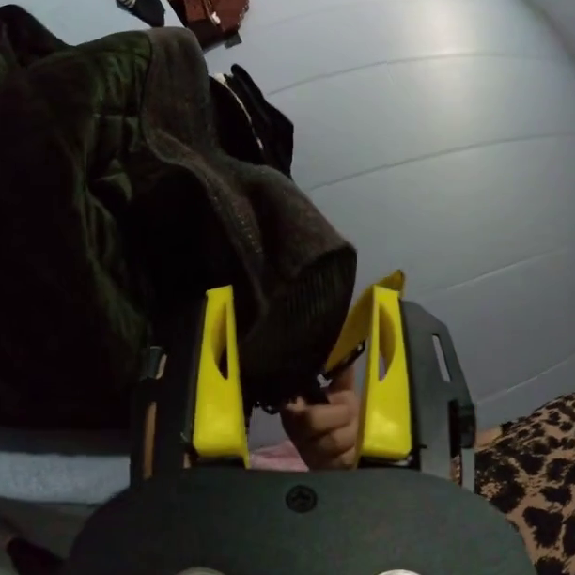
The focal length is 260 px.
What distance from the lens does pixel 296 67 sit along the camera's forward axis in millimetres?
1056

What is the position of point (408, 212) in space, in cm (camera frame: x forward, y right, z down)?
(99.1, 49.1, -30.8)

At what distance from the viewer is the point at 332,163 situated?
104.9 cm

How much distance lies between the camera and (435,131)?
3.083 feet

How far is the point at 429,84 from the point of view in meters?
0.922

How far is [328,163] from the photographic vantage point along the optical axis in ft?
3.451

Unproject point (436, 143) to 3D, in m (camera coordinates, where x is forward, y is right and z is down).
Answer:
(0.943, 0.639, -0.634)

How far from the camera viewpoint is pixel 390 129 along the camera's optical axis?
985 millimetres

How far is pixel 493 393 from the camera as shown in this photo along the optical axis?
3.044 ft

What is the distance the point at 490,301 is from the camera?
925mm

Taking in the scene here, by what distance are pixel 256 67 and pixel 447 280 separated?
4.581 ft

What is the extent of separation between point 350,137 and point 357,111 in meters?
0.144

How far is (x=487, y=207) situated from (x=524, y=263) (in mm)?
310

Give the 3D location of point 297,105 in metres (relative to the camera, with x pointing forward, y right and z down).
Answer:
(1.068, 0.035, -0.844)

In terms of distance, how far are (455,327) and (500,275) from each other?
0.311 m

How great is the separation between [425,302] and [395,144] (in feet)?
2.249

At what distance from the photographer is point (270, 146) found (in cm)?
73.3

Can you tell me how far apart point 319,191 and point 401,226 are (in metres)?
0.370
